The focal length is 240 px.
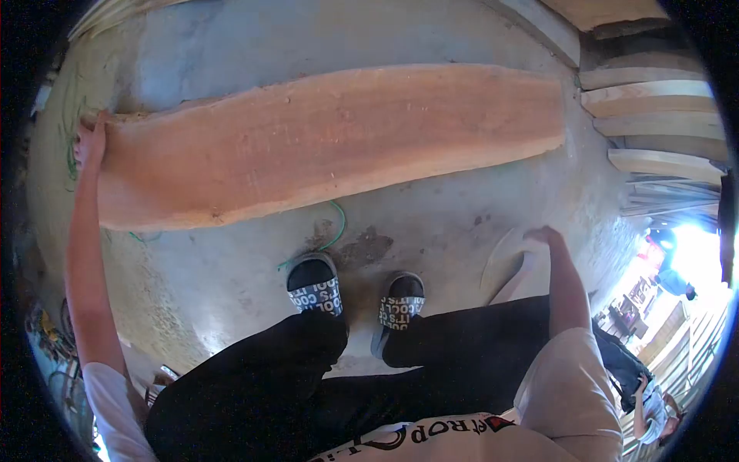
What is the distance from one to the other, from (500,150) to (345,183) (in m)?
0.280

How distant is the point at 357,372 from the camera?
0.719 m

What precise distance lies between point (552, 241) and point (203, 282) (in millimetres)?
812

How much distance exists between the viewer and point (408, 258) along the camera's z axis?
523 millimetres

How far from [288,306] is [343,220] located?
0.249 m

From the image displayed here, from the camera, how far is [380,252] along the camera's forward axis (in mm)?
501

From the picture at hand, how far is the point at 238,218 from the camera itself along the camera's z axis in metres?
0.320

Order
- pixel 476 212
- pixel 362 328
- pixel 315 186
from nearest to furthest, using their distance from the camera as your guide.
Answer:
pixel 315 186, pixel 476 212, pixel 362 328

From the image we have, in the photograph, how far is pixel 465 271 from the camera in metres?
0.595

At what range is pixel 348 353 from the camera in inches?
27.17

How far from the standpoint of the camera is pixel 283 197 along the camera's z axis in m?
0.324

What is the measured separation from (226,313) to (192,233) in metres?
0.234

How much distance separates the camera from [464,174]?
0.436 m

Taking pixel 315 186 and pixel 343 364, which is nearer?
pixel 315 186

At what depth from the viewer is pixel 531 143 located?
36.7cm

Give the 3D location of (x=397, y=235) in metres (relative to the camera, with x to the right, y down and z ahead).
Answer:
(0.043, 0.013, 0.488)

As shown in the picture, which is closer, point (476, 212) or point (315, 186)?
point (315, 186)

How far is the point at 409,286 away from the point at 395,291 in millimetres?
37

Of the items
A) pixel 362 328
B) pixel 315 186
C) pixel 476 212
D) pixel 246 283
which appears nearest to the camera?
pixel 315 186

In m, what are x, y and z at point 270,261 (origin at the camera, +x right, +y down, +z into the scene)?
(-0.216, 0.068, 0.449)

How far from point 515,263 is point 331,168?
0.644 meters

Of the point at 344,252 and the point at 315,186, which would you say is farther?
the point at 344,252

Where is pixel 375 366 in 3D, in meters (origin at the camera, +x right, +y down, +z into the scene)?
(-0.003, 0.485, 0.735)
